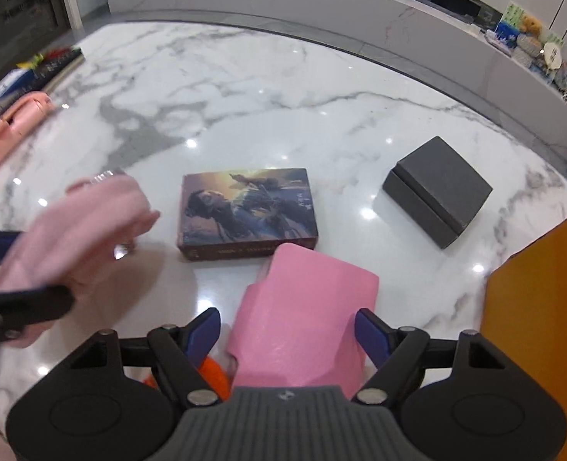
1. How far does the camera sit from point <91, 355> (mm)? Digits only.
66
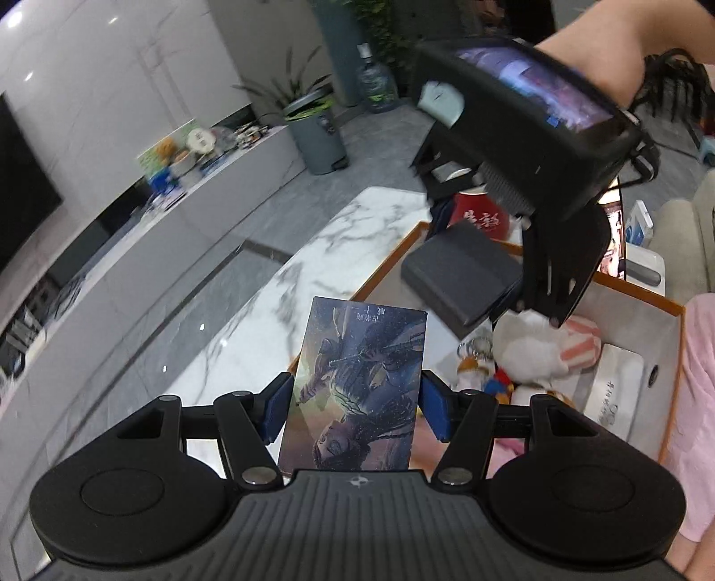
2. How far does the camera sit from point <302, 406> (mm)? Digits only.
123
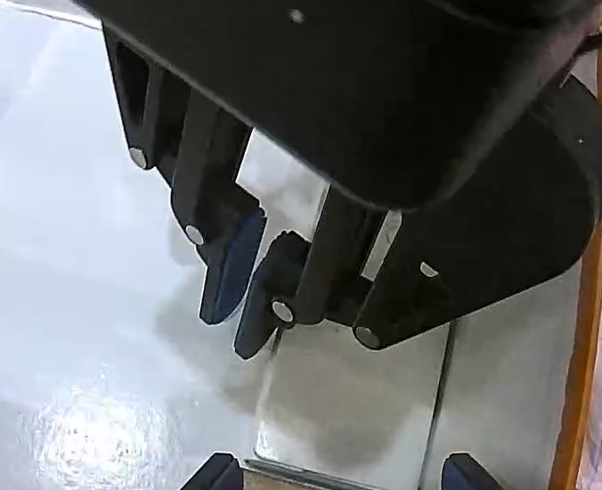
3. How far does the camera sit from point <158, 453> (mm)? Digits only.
192
